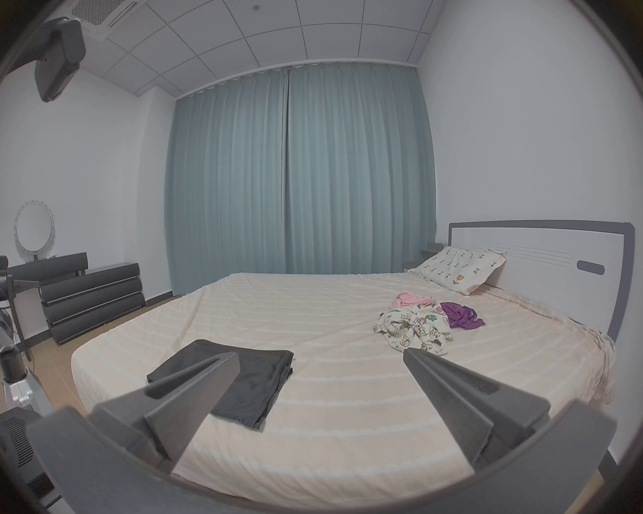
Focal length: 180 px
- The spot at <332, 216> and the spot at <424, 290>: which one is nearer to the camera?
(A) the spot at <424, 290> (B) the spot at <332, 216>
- A
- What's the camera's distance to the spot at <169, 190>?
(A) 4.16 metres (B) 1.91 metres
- B
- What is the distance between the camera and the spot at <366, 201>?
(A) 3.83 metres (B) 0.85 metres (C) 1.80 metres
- C
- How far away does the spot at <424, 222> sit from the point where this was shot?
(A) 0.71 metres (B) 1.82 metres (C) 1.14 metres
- B
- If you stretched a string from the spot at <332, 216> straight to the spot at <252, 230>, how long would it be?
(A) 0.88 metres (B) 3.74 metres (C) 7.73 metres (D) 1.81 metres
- A
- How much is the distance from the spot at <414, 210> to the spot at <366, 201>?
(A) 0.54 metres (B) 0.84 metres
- A
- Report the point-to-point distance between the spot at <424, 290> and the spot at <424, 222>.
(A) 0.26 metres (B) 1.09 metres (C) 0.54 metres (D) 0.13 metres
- B
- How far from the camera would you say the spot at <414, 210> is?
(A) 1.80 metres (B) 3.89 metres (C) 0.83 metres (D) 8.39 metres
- A
